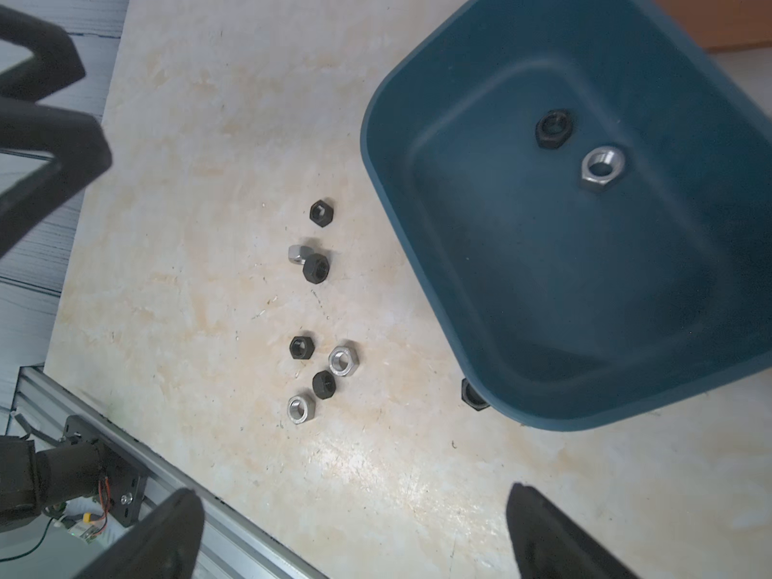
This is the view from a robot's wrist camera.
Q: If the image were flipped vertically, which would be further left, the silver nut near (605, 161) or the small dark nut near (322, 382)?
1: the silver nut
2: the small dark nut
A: 2
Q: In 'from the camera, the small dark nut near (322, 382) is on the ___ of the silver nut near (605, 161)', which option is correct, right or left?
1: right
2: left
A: 2
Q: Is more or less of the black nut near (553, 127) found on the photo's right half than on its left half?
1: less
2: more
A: 2
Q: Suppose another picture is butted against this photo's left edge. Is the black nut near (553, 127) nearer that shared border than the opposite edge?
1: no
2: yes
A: 1
